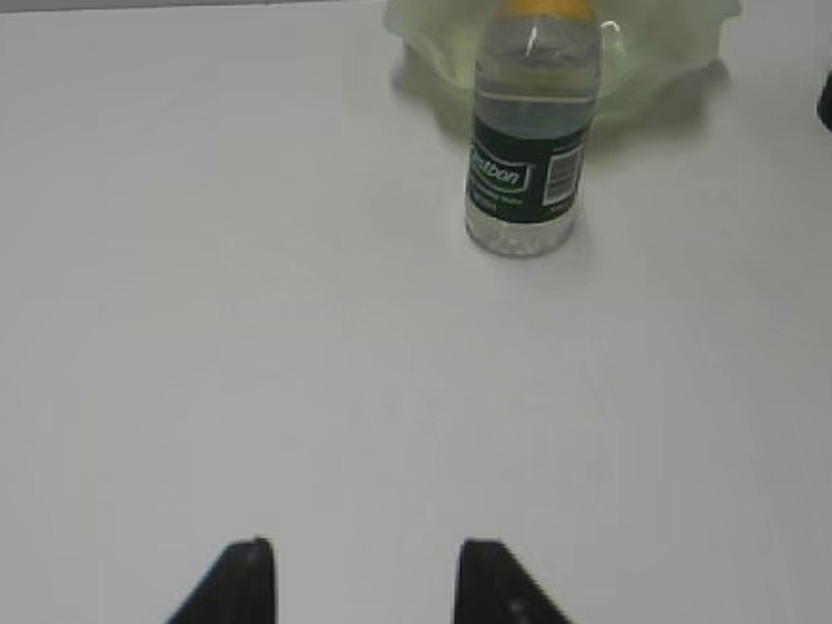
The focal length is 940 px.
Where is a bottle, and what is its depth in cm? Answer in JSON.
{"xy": [539, 58], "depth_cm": 42.2}
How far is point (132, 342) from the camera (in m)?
0.467
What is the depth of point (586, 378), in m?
0.445
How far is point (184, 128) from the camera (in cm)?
58.8
